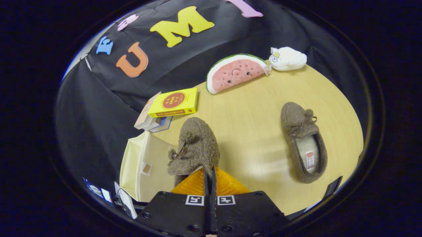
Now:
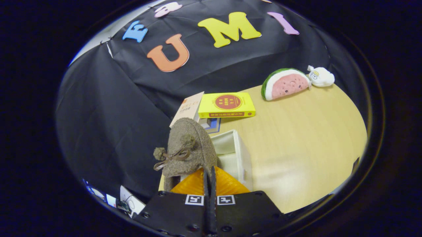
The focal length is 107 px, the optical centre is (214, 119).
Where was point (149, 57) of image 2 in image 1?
[117, 66]
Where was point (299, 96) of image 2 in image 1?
[251, 85]
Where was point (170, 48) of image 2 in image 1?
[132, 56]
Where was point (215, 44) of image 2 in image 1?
[168, 45]
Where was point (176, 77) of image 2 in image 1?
[142, 80]
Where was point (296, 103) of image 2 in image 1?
[245, 94]
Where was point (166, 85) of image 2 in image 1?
[136, 88]
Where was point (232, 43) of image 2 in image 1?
[184, 40]
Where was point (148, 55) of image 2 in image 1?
[117, 64]
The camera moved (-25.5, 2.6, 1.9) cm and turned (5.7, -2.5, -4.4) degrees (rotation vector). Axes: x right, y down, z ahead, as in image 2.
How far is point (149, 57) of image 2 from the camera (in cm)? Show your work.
Same point in image 1: (117, 66)
Lens distortion: too large to triangulate
Depth by eye: about 57.6 cm
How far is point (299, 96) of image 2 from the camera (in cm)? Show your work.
Same point in image 1: (251, 85)
Lens distortion: too large to triangulate
Depth by eye: about 41.9 cm
